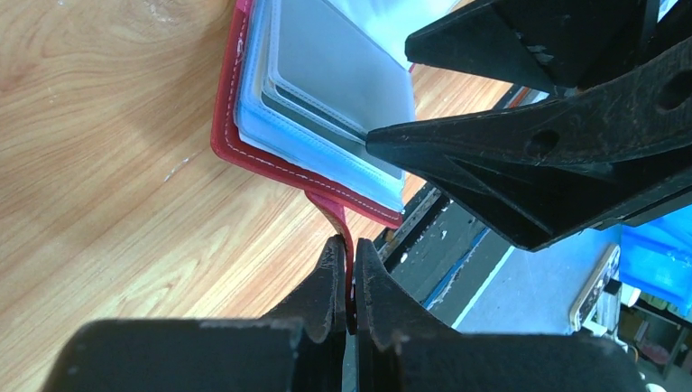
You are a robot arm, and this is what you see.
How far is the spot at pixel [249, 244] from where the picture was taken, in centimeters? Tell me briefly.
The camera sees the spot at pixel [249, 244] at a depth of 19.0 cm.
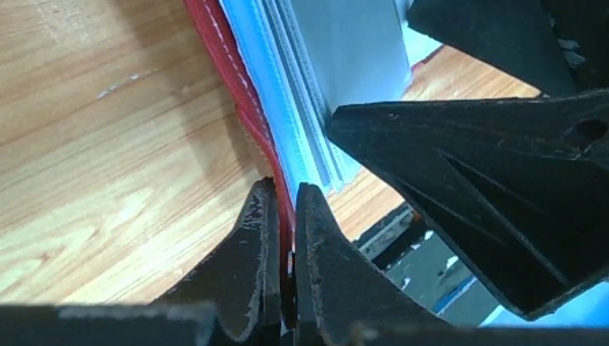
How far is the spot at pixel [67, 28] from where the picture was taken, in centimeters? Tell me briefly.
The camera sees the spot at pixel [67, 28] at a depth of 14.2 cm.
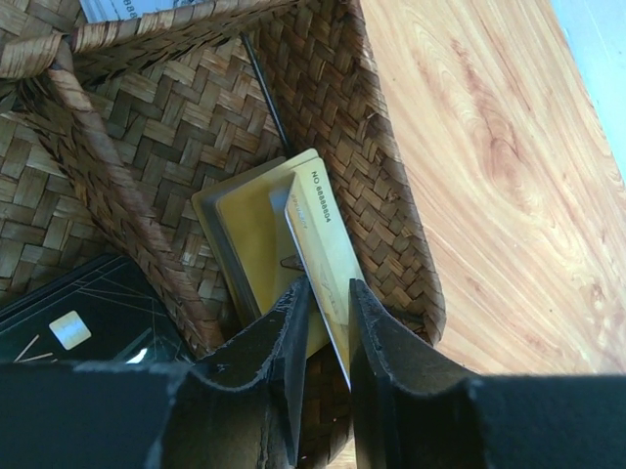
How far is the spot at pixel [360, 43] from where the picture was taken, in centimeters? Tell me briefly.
The camera sees the spot at pixel [360, 43] at a depth of 14.5 cm.
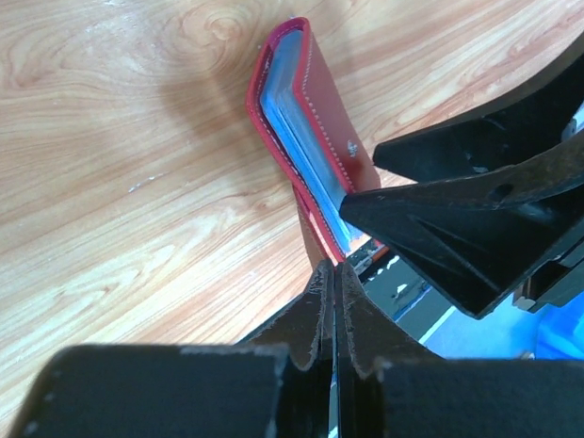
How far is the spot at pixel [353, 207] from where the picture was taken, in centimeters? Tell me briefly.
The camera sees the spot at pixel [353, 207] at a depth of 18.0 cm.
